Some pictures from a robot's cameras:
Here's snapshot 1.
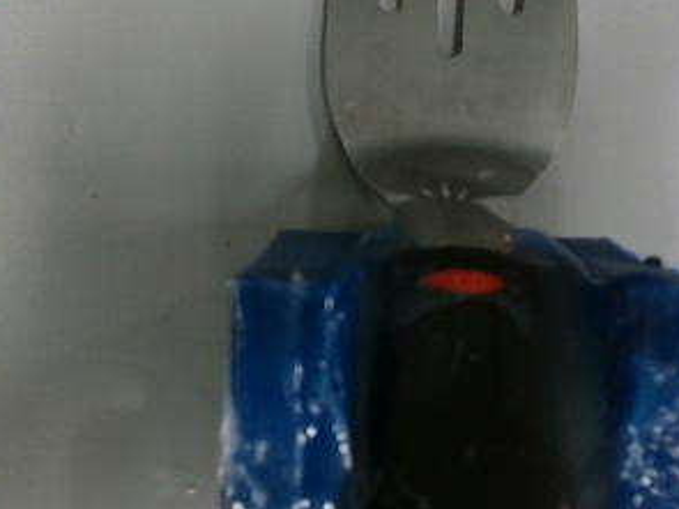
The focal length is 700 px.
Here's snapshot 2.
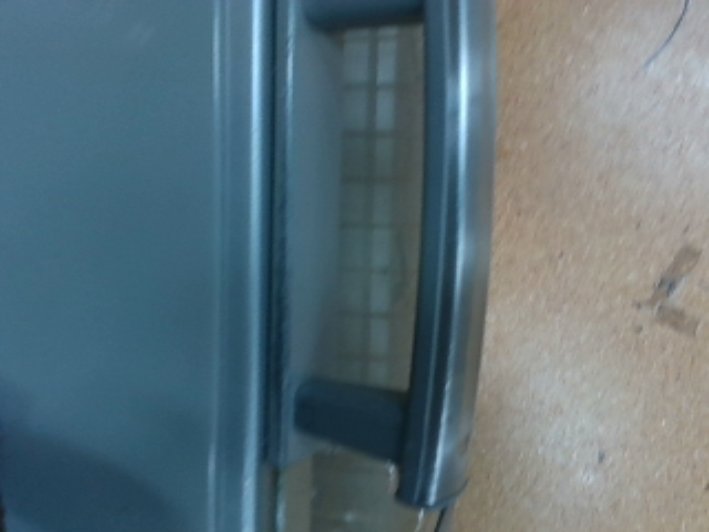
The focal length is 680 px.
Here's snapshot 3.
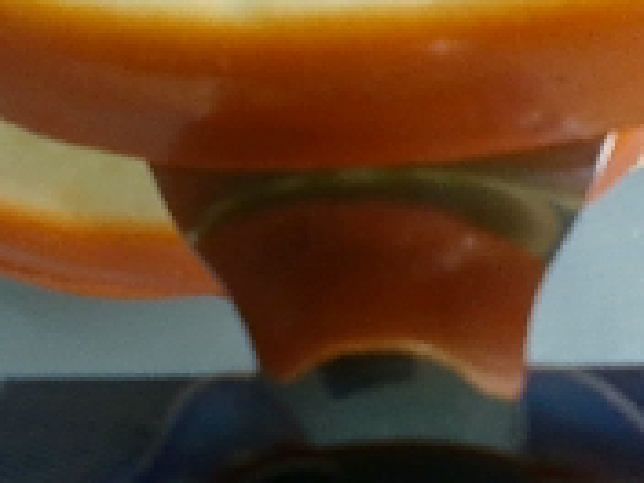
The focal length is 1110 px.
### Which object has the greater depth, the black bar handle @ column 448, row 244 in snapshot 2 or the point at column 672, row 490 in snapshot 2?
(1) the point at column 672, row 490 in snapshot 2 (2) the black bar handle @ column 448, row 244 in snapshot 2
1

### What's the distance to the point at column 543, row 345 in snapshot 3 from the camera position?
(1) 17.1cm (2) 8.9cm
1

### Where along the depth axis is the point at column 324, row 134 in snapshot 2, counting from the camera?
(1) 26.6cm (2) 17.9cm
2

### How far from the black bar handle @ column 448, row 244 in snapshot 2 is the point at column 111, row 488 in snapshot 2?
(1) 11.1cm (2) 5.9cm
1

